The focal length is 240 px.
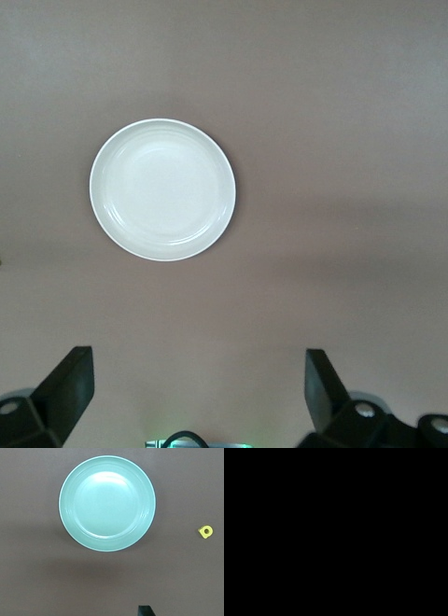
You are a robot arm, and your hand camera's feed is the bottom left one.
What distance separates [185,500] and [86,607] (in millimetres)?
324

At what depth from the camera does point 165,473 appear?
0.52 m

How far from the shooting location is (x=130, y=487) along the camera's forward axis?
20.16 inches

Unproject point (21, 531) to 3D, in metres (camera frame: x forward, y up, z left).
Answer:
(0.517, 0.002, 0.199)

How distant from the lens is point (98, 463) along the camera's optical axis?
0.49m

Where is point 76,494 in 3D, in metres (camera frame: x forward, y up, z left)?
(0.503, 0.078, 0.074)

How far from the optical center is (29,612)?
555 mm

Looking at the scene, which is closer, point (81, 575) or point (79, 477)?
point (79, 477)

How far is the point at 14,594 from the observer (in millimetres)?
543

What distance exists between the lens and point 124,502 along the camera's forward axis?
51.8 cm

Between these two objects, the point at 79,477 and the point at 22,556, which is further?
the point at 22,556

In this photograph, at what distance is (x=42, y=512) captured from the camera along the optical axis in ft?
1.69

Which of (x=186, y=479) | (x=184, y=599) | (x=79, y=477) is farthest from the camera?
(x=184, y=599)

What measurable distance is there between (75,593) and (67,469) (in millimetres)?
276

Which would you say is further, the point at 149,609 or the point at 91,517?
the point at 91,517

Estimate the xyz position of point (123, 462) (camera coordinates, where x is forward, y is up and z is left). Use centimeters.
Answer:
(49.1, 14.0, -2.2)

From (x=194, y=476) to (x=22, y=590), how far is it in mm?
452

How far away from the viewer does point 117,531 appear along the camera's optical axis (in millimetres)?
527

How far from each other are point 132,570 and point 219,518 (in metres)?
0.22

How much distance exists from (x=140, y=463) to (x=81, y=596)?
32.2cm

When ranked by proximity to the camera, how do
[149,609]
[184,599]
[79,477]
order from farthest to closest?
[184,599] > [79,477] > [149,609]

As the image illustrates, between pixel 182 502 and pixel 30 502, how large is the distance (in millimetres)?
324

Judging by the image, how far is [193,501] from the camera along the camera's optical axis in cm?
53.8
